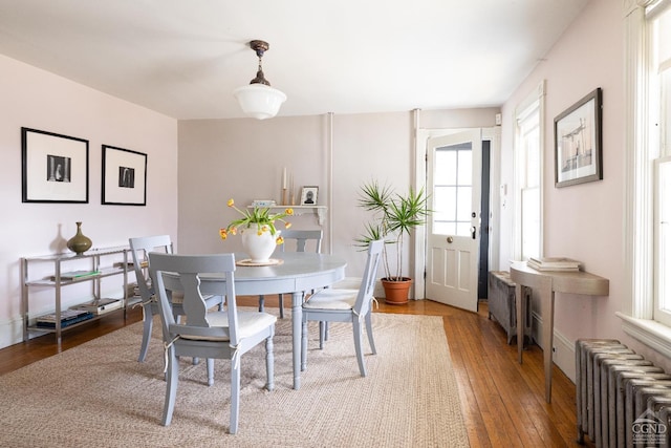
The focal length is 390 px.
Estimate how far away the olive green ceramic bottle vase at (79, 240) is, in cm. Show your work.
Endpoints: (75, 223), (90, 249)
Actual size ≈ 28.9 cm
Size in the image = sqrt((90 - 75)^2 + (249 - 223)^2) = 30 px
Distance = focal length * actual size / size in the image = 390 * 28.9 / 30 = 375.7 cm
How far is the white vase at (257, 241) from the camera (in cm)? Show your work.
Endpoints: (256, 224), (256, 263)
Actual size ≈ 27.1 cm
Size in the image = 263 - 224 = 39 px
Distance = focal length * actual size / size in the image = 390 * 27.1 / 39 = 271.0 cm
